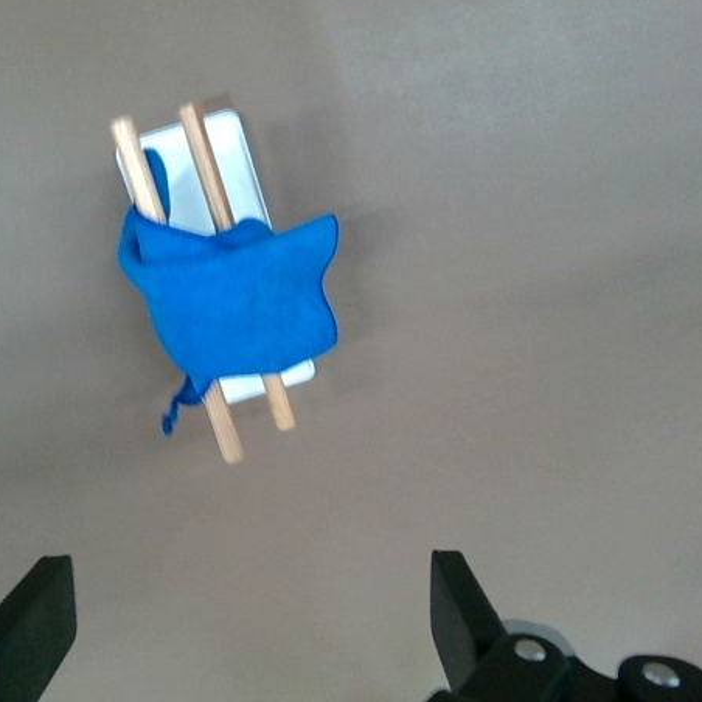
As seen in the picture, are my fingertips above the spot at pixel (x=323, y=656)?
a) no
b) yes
b
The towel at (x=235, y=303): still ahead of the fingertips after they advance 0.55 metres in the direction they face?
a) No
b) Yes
a
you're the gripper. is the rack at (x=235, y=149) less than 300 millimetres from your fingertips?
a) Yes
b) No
b
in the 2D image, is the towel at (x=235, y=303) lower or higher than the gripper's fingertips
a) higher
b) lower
a
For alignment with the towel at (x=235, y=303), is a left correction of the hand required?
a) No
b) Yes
b
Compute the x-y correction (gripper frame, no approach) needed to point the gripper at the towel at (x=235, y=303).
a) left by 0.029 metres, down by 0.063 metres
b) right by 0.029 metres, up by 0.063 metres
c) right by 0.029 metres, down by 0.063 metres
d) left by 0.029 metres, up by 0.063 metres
d
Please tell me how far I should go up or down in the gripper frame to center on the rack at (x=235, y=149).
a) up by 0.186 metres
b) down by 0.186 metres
a
